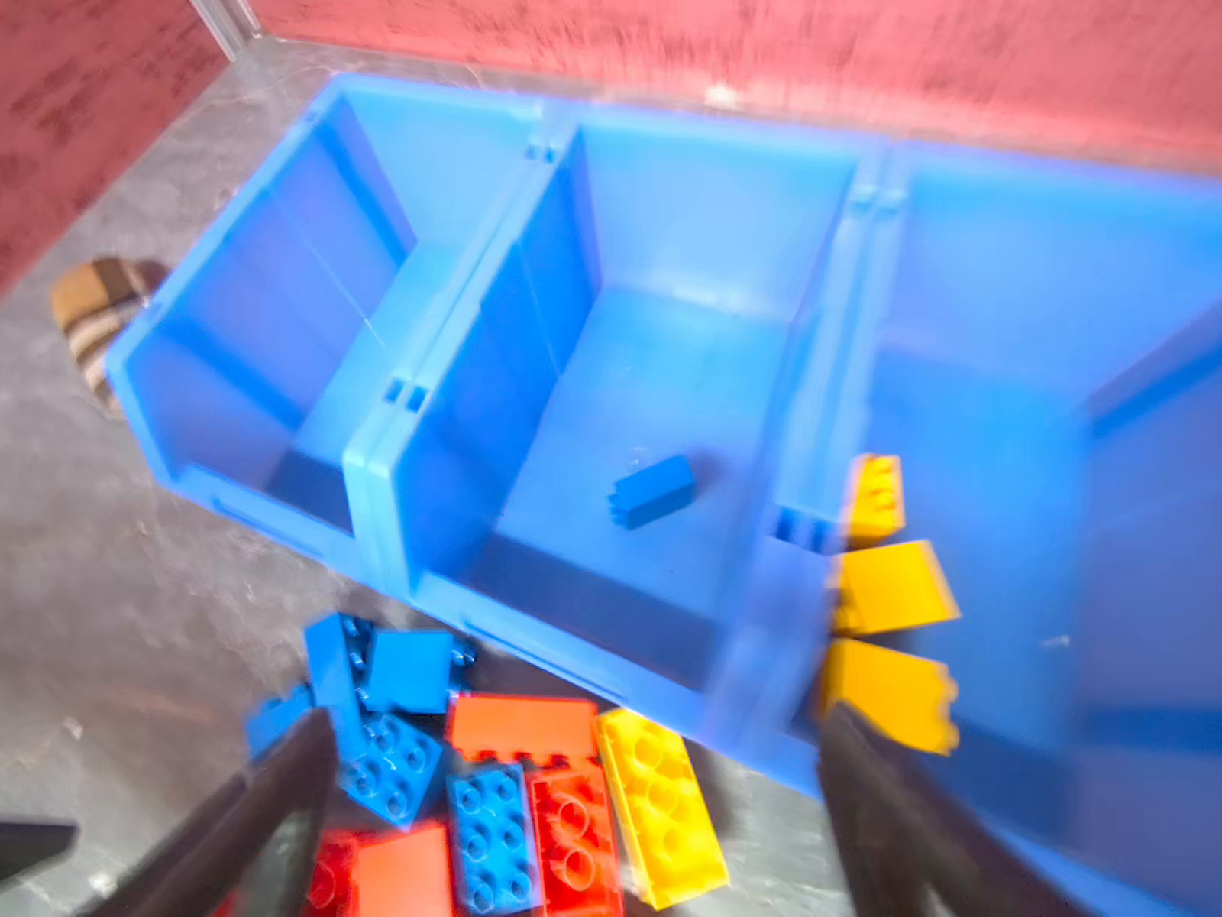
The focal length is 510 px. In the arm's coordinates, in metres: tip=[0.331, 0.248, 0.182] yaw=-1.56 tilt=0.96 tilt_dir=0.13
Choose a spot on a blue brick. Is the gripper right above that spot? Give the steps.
Blue brick: at (486, 797)
Where the gripper would land: (631, 742)
Error right in the picture ≈ -0.064 m
Error up in the picture ≈ -0.021 m
Picture right, in the arm's axes = (cos(yaw), sin(yaw)) = (cos(-1.56), sin(-1.56)) = (0.011, -1.000)
Picture up, in the arm's axes = (-sin(yaw), cos(yaw)) = (1.000, 0.011)
Move = error right × picture right + error up × picture up = -0.064 × (0.011, -1.000) + (-0.021) × (1.000, 0.011) = (-0.022, 0.064) m
Target = tip + move = (0.331, 0.248) + (-0.022, 0.064) = (0.309, 0.312) m
Distance to move = √((-0.022)² + 0.064²) = 0.068 m
Lined up (within 0.02 m)? 0.068 ≥ 0.02, so no
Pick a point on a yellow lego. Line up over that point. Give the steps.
Yellow lego: at (674, 851)
Where the gripper would land: (631, 742)
Error right in the picture ≈ 0.017 m
Error up in the picture ≈ -0.036 m
Picture right, in the arm's axes = (cos(yaw), sin(yaw)) = (cos(-1.56), sin(-1.56)) = (0.011, -1.000)
Picture up, in the arm's axes = (-sin(yaw), cos(yaw)) = (1.000, 0.011)
Move = error right × picture right + error up × picture up = 0.017 × (0.011, -1.000) + (-0.036) × (1.000, 0.011) = (-0.036, -0.017) m
Target = tip + move = (0.331, 0.248) + (-0.036, -0.017) = (0.295, 0.231) m
Distance to move = √((-0.036)² + (-0.017)²) = 0.040 m
Already lined up (within 0.02 m)? 0.040 ≥ 0.02, so no
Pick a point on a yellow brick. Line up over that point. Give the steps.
Yellow brick: at (893, 584)
Where the gripper would land: (631, 742)
Error right in the picture ≈ 0.117 m
Error up in the picture ≈ 0.057 m
Picture right, in the arm's axes = (cos(yaw), sin(yaw)) = (cos(-1.56), sin(-1.56)) = (0.011, -1.000)
Picture up, in the arm's axes = (-sin(yaw), cos(yaw)) = (1.000, 0.011)
Move = error right × picture right + error up × picture up = 0.117 × (0.011, -1.000) + 0.057 × (1.000, 0.011) = (0.058, -0.116) m
Target = tip + move = (0.331, 0.248) + (0.058, -0.116) = (0.389, 0.132) m
Distance to move = √(0.058² + (-0.116)²) = 0.130 m
Already lined up (within 0.02 m)? 0.130 ≥ 0.02, so no
